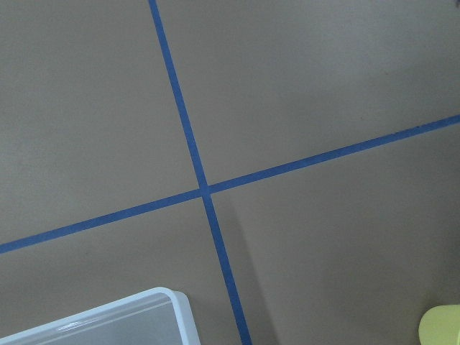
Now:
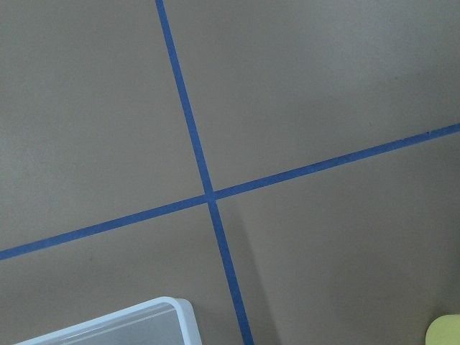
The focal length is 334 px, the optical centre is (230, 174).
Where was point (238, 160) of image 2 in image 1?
[233, 155]
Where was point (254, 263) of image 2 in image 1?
[248, 255]
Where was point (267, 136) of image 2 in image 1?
[260, 131]
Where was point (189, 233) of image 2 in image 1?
[184, 227]
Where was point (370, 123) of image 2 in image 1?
[362, 118]
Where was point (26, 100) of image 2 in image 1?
[20, 95]
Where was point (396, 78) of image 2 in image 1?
[387, 73]
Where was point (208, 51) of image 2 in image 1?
[202, 47]
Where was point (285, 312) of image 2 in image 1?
[279, 303]
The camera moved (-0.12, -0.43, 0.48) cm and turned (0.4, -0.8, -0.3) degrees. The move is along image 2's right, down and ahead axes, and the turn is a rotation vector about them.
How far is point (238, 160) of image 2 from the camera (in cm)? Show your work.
Same point in image 1: (233, 155)
Lens distortion: small
Corrected for the turn = (233, 155) rotated by (-0.4, 0.8, 0.3) degrees = (238, 157)
Disparity in y = 157 - 160 = -3 px, too small to triangulate
Estimated depth ≈ 38.8 cm
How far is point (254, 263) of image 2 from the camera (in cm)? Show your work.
Same point in image 1: (248, 255)
Lens distortion: small
Corrected for the turn = (248, 255) rotated by (-0.4, 0.8, 0.3) degrees = (252, 258)
Disparity in y = 258 - 263 = -5 px, too small to triangulate
Estimated depth ≈ 35.9 cm
